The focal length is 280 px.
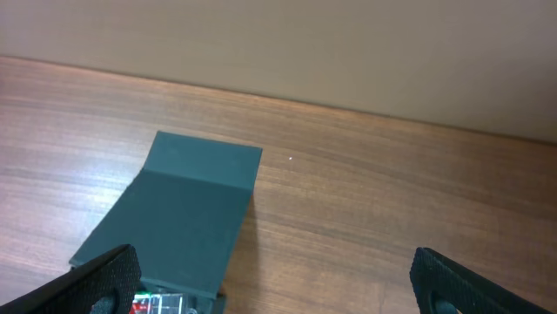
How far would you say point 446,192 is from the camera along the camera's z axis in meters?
0.466

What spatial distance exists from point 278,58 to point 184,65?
186mm

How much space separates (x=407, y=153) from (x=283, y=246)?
27.0 centimetres

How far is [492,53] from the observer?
13.97 inches

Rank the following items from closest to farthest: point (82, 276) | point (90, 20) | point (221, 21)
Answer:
point (82, 276), point (221, 21), point (90, 20)

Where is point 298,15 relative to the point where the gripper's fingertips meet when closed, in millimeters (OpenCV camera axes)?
(29, -217, 269)

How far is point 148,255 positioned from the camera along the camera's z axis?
373 mm

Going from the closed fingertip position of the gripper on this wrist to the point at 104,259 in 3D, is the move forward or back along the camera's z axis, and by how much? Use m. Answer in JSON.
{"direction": "back", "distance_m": 0.017}

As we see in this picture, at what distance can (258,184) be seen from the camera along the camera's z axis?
1.575 ft

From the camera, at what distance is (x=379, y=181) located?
1.561ft

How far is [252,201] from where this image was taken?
1.538 feet

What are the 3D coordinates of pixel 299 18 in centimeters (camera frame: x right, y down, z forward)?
(3.2, -18.1, 37.0)

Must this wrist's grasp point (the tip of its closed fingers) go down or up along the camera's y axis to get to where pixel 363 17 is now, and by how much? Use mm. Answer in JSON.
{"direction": "up", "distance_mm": 207}

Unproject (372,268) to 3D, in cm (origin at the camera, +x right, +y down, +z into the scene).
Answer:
(14.5, 16.8, 42.3)

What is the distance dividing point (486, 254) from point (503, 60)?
282 mm

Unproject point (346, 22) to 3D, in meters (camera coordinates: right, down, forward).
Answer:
(0.091, -0.171, 0.358)

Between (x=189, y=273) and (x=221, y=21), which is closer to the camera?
(x=189, y=273)

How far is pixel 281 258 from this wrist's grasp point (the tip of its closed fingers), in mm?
359

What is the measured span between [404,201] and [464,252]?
0.113 meters

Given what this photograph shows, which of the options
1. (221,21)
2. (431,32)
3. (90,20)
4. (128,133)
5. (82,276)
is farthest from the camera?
(128,133)

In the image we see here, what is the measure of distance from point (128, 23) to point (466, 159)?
0.608 m

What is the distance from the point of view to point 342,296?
0.410 metres

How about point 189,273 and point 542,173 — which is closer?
point 189,273

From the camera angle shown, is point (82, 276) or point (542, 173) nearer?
point (82, 276)

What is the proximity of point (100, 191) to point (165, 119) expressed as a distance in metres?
0.168

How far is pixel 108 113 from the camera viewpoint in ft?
1.785

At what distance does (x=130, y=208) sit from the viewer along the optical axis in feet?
1.409
